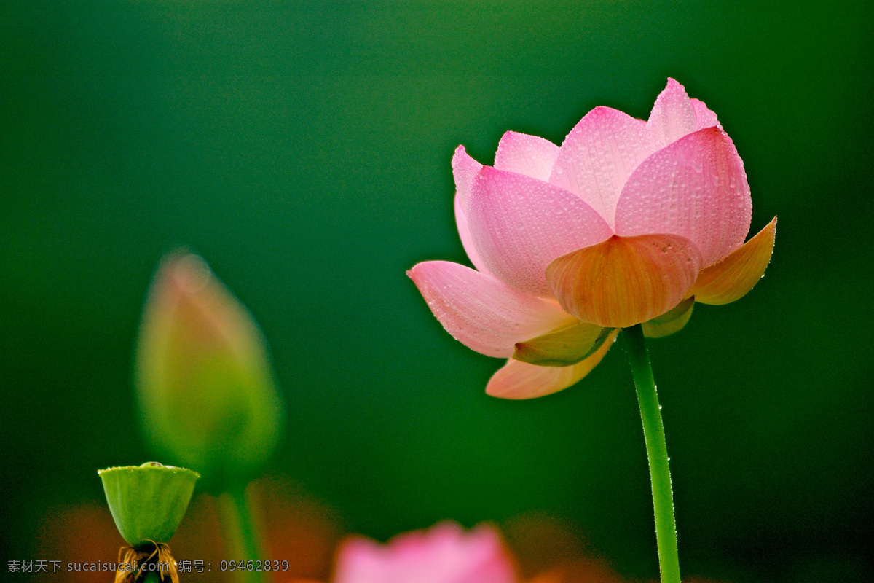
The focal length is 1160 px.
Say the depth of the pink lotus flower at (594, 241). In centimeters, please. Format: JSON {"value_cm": 60.0}
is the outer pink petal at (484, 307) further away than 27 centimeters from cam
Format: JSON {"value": true}
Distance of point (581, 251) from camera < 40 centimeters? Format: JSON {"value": false}
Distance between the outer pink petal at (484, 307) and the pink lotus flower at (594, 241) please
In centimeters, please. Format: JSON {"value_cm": 7.8}
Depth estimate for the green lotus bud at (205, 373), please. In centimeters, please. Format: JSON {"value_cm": 59.2}
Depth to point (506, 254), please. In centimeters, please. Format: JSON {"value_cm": 60.7}
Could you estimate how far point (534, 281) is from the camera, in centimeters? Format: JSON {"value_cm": 61.8}
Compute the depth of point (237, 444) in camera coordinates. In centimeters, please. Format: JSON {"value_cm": 58.1}
